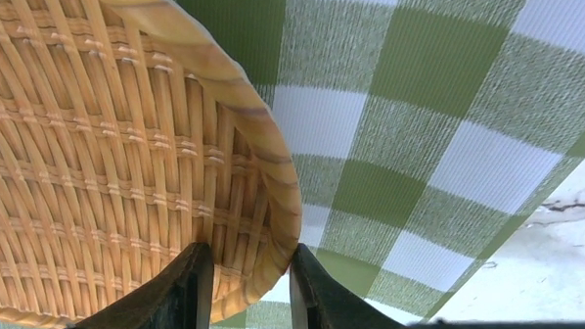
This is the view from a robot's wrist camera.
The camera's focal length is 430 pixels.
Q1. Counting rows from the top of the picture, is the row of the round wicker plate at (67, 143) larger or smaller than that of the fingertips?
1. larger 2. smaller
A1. 2

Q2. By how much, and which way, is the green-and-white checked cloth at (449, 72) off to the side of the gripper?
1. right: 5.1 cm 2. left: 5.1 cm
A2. 1

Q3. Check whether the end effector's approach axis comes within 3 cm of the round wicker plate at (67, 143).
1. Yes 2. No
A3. 2

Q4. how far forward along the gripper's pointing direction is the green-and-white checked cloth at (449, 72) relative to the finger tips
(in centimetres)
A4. 0.9 cm.

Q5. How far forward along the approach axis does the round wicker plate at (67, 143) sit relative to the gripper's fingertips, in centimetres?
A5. 1.2 cm.

